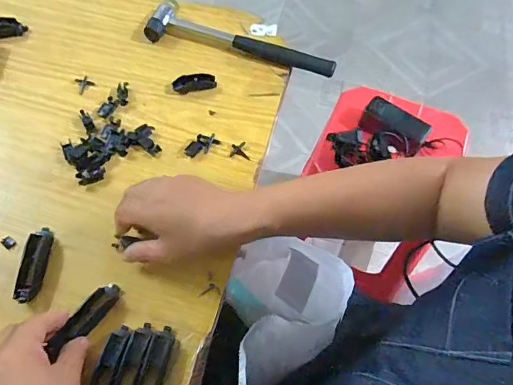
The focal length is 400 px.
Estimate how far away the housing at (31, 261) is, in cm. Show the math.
Edge pixels: (44, 228), (23, 304)
Real size: about 7.4 cm
Apparent size = sqrt((44 - 23)^2 + (304 - 228)^2) = 79 px
Depth = focal length * real size / apparent size = 400 * 7.4 / 79 = 37.5 cm
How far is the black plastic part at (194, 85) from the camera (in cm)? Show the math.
Edge pixels: (171, 87), (215, 78)
Real size: about 5.3 cm
Apparent size = sqrt((215 - 171)^2 + (87 - 78)^2) = 45 px
Depth = focal length * real size / apparent size = 400 * 5.3 / 45 = 47.1 cm
